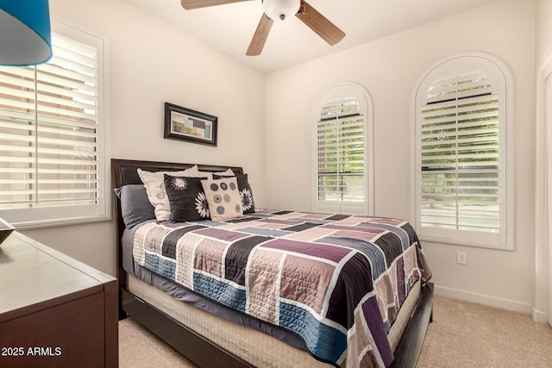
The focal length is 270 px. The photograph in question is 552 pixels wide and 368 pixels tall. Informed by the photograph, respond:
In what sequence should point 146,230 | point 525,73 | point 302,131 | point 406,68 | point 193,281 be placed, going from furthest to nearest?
point 302,131, point 406,68, point 525,73, point 146,230, point 193,281

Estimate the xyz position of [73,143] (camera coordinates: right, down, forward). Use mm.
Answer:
(-1601, -321, 2129)

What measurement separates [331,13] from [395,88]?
1036mm

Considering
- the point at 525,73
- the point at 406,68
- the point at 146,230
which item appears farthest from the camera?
the point at 406,68

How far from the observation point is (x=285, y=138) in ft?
12.6

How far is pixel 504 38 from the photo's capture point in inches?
94.8

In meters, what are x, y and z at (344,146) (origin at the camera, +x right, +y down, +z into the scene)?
(0.83, -0.46, 3.26)

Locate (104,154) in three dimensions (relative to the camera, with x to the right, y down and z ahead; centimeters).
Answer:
(-147, -25, 231)

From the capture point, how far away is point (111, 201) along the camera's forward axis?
2.36m

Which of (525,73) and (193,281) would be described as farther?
(525,73)

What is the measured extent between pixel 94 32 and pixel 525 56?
3.69m

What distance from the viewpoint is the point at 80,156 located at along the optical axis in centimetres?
218

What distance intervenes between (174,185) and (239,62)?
7.28 ft

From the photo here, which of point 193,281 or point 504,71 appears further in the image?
point 504,71

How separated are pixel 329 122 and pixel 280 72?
1.17 meters

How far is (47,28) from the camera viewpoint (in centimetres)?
65

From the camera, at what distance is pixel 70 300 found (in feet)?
1.99

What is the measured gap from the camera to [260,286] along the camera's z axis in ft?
4.11

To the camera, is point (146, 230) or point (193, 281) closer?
point (193, 281)

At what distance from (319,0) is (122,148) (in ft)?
7.34

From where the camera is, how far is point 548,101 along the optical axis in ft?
6.86

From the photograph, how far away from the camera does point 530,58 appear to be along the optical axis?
231cm

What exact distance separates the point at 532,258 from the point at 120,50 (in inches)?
160
